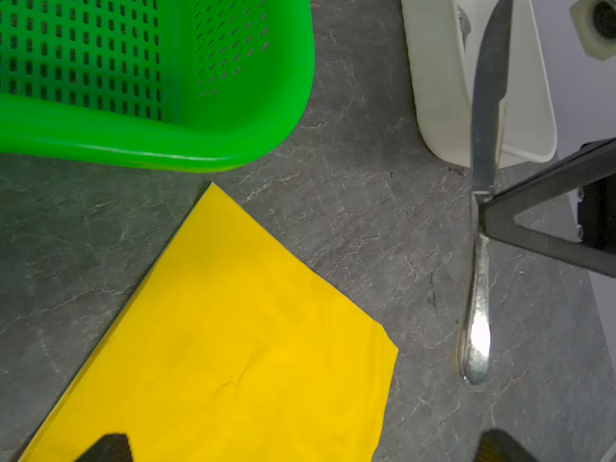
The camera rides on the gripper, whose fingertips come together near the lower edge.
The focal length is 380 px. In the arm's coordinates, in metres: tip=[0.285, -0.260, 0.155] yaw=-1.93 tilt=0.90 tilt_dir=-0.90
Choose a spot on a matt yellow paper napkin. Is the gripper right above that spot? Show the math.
Matt yellow paper napkin: pixel (238, 370)
Going straight down, the gripper lands at: (149, 403)
Gap right in the image ~ 0.051 m
Gap up in the image ~ 0.014 m
Image right, in the arm's axes = (cos(yaw), sin(yaw)) = (cos(-1.93), sin(-1.93)) = (-0.352, -0.936)
Image up, in the arm's axes = (-sin(yaw), cos(yaw)) = (0.936, -0.352)
Move = gap right * image right + gap up * image up = 0.051 * (-0.352, -0.936) + 0.014 * (0.936, -0.352) = (-0.005, -0.053) m
Goal = tip + move = (0.285, -0.260) + (-0.005, -0.053) = (0.280, -0.313) m
Length of the move = sqrt((-0.005)**2 + (-0.053)**2) = 0.053 m
Lined up (within 0.02 m)? 0.053 >= 0.02, so no
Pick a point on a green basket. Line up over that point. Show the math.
Green basket: pixel (90, 32)
Going straight down, the gripper lands at: (149, 403)
Gap right in the image ~ -0.053 m
Gap up in the image ~ 0.189 m
Image right, in the arm's axes = (cos(yaw), sin(yaw)) = (cos(-1.93), sin(-1.93)) = (-0.352, -0.936)
Image up, in the arm's axes = (-sin(yaw), cos(yaw)) = (0.936, -0.352)
Move = gap right * image right + gap up * image up = -0.053 * (-0.352, -0.936) + 0.189 * (0.936, -0.352) = (0.196, -0.017) m
Goal = tip + move = (0.285, -0.260) + (0.196, -0.017) = (0.481, -0.277) m
Length of the move = sqrt(0.196**2 + (-0.017)**2) = 0.197 m
Lined up before the move (within 0.02 m)? 0.197 >= 0.02, so no
